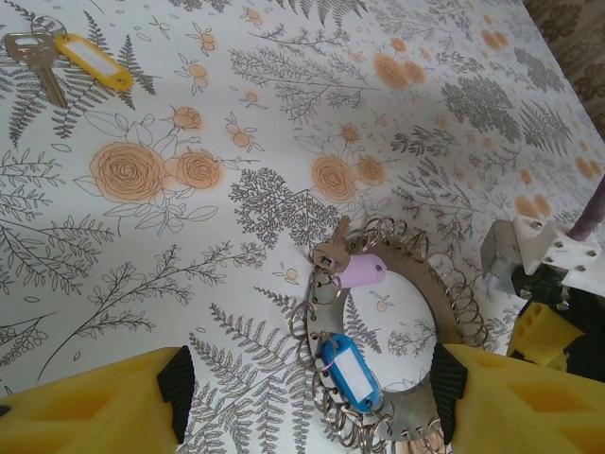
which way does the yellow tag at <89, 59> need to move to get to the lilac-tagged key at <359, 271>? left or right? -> Right.
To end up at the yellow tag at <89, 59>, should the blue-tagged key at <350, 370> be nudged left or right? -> Left.
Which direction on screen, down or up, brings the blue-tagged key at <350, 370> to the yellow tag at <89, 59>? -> Up.
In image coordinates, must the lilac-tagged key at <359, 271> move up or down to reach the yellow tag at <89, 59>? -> Up.
